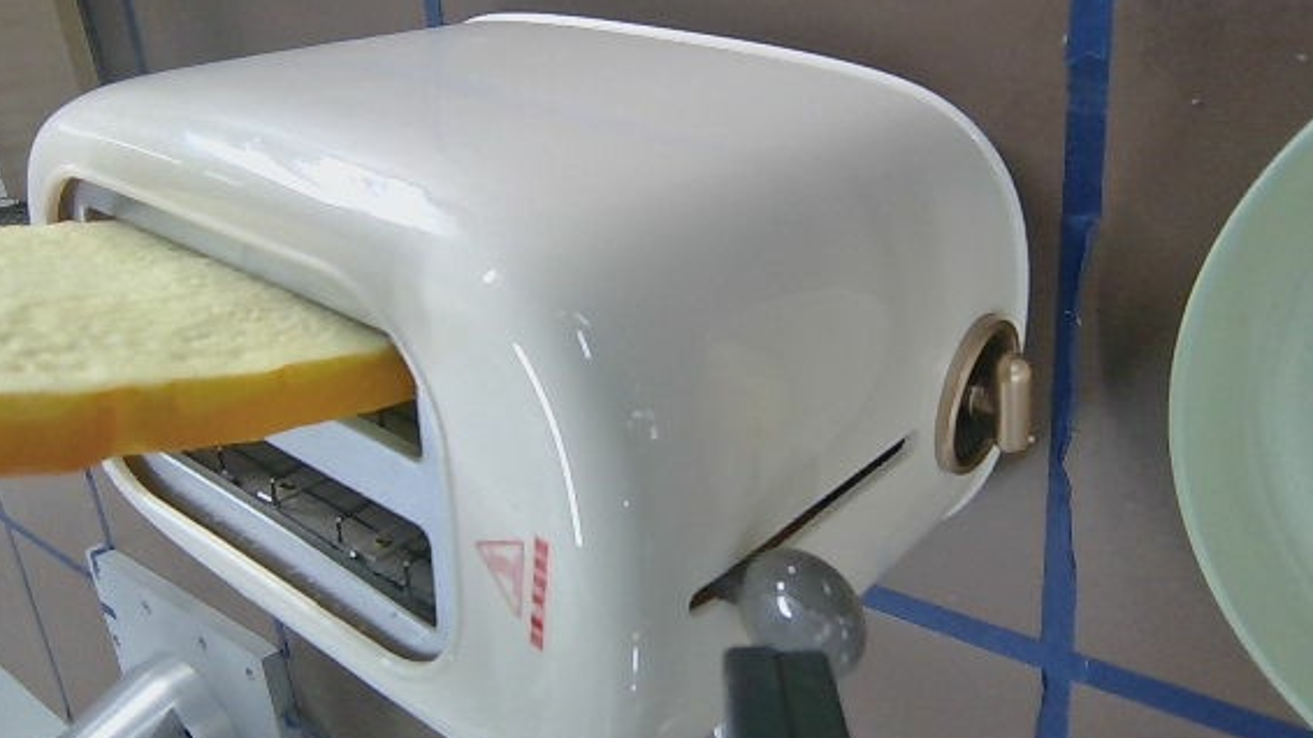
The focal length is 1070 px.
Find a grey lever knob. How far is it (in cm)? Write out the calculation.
Position in the image: (796, 609)
Endpoints: (739, 580), (866, 631)
Apparent size = √((866 - 739)² + (631 - 580)²) = 137 px
Real size ≈ 2.4 cm
Distance = focal length · real size / apparent size = 1070 · 2.4 / 137 = 18.7 cm
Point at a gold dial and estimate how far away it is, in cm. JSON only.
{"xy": [987, 402], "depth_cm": 25.9}
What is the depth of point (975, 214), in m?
0.26
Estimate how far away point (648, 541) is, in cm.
18.2
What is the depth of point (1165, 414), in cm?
27.8
